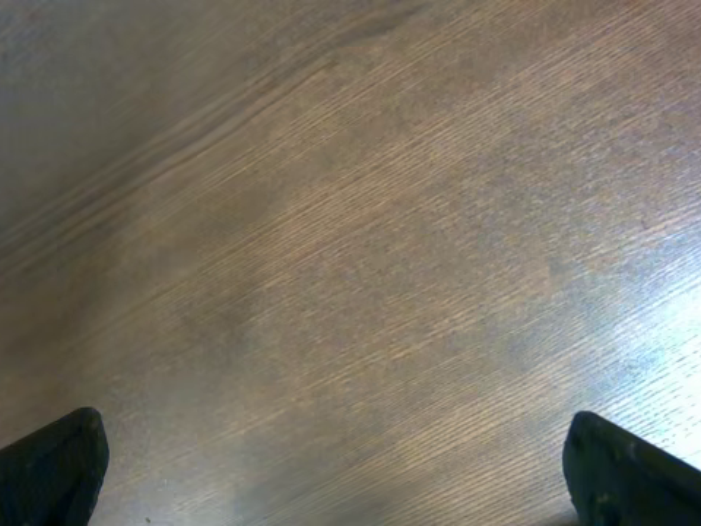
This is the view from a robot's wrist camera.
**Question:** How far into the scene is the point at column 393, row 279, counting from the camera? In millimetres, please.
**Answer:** About 292 mm.

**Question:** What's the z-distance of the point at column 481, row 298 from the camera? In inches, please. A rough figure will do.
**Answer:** 11 in from the camera.

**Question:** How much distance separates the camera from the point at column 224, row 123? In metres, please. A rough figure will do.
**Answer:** Its depth is about 0.32 m.

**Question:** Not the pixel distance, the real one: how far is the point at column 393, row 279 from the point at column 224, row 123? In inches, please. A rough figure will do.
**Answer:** Approximately 6 in.

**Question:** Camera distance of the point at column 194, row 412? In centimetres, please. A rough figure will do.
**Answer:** Its depth is about 31 cm.

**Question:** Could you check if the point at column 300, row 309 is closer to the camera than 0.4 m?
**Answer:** Yes

